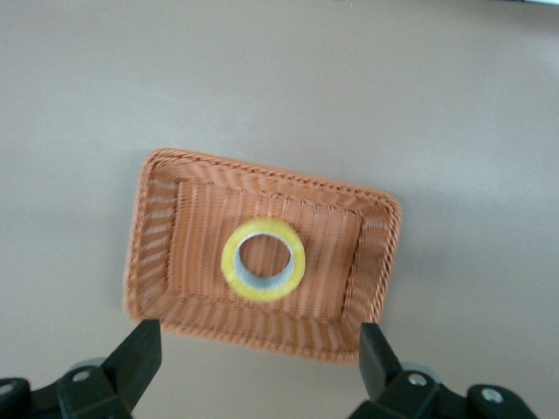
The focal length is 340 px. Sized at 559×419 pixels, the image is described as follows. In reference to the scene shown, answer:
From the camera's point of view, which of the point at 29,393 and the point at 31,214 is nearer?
the point at 29,393

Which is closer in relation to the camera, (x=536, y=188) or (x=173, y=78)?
(x=173, y=78)

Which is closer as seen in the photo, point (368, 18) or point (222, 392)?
point (368, 18)

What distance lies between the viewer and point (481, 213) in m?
0.512

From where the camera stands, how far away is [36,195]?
0.489 meters

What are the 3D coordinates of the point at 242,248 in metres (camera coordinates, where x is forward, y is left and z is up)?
(0.507, 0.059, -0.052)

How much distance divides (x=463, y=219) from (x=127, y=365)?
0.516 meters

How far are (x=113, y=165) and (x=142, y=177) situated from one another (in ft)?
0.293

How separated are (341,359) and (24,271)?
483 mm

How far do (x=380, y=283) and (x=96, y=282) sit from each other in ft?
1.364

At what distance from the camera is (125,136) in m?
0.483

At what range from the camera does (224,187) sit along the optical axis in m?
0.493

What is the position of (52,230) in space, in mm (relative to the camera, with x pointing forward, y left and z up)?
(496, 339, -26)

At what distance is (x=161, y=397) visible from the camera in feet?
1.745

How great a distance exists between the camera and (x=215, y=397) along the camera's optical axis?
1.754ft

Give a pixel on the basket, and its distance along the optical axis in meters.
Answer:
(156, 228), 0.472 meters

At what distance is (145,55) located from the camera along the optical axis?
47.1 centimetres

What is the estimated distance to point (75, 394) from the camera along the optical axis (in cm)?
9.8
